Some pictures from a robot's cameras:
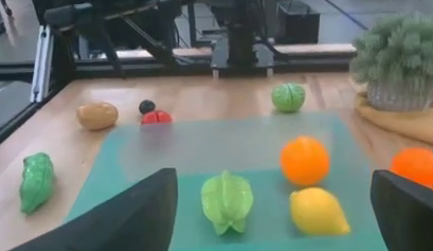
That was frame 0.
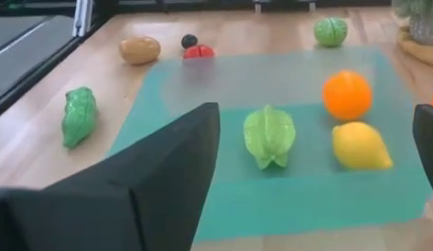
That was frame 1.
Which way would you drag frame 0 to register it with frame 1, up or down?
up

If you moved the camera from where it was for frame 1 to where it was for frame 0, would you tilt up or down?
up

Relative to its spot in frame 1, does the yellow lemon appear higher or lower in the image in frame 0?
lower

